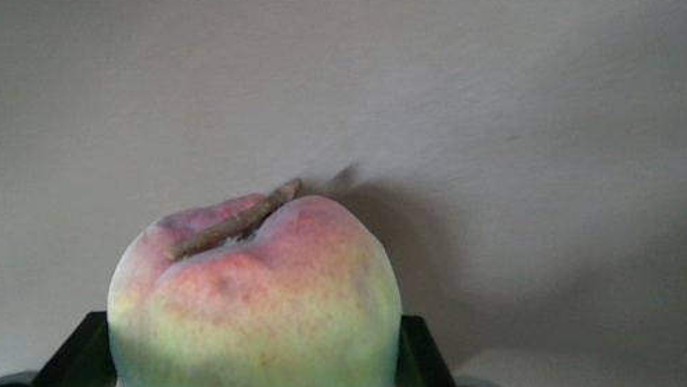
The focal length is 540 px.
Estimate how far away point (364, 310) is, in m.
0.131
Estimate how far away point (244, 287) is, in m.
0.125
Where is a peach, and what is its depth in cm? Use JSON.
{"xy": [254, 332], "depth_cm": 12.1}
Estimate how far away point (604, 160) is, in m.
0.153
